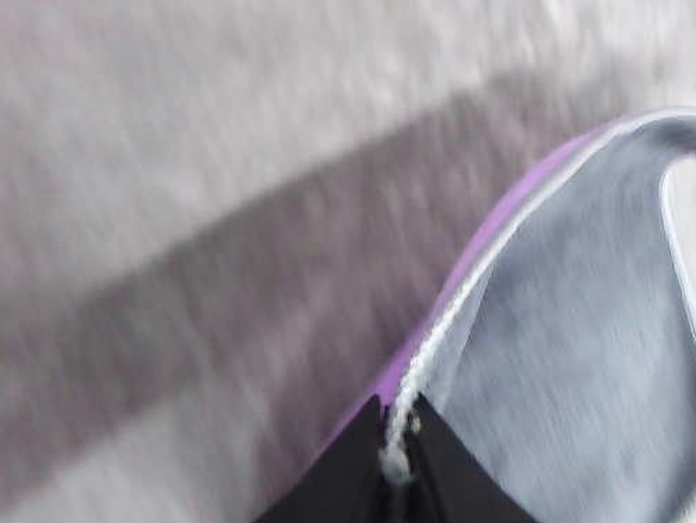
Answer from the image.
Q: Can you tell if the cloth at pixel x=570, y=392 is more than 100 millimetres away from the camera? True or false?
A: True.
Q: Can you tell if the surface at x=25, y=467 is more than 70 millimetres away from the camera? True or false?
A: True.
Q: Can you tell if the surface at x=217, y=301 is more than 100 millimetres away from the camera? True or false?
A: True.
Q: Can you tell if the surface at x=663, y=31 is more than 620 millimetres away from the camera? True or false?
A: False.
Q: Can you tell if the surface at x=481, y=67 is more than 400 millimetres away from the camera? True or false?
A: False.
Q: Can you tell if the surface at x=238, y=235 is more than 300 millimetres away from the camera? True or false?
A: False.
